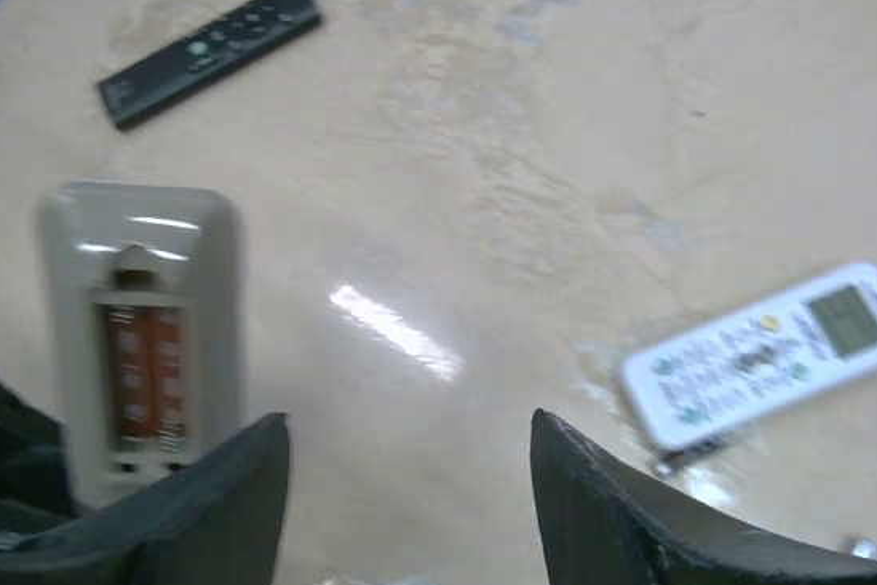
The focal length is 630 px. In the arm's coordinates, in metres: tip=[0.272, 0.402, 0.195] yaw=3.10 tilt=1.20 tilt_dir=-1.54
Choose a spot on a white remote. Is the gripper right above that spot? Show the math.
White remote: at (841, 325)
Going straight down, the gripper lands at: (471, 495)
Offset right in the picture ≈ 0.175 m
Offset up in the picture ≈ 0.072 m
Picture right, in the arm's axes = (cos(yaw), sin(yaw)) = (cos(3.10), sin(3.10)) = (-0.999, 0.042)
Picture up, in the arm's axes = (-sin(yaw), cos(yaw)) = (-0.042, -0.999)
Move = offset right · picture right + offset up · picture up = 0.175 · (-0.999, 0.042) + 0.072 · (-0.042, -0.999) = (-0.178, -0.065) m
New position = tip + move = (0.272, 0.402) + (-0.178, -0.065) = (0.094, 0.337) m
Distance to move = √((-0.178)² + (-0.065)²) = 0.189 m
Lined up (within 0.02 m)? 0.189 ≥ 0.02, so no
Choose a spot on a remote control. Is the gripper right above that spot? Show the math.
Remote control: at (272, 19)
Going straight down, the gripper lands at: (471, 495)
Offset right in the picture ≈ -0.116 m
Offset up in the picture ≈ 0.291 m
Picture right, in the arm's axes = (cos(yaw), sin(yaw)) = (cos(3.10), sin(3.10)) = (-0.999, 0.042)
Picture up, in the arm's axes = (-sin(yaw), cos(yaw)) = (-0.042, -0.999)
Move = offset right · picture right + offset up · picture up = -0.116 · (-0.999, 0.042) + 0.291 · (-0.042, -0.999) = (0.104, -0.296) m
New position = tip + move = (0.272, 0.402) + (0.104, -0.296) = (0.376, 0.106) m
Distance to move = √(0.104² + (-0.296)²) = 0.314 m
Lined up (within 0.02 m)? 0.314 ≥ 0.02, so no
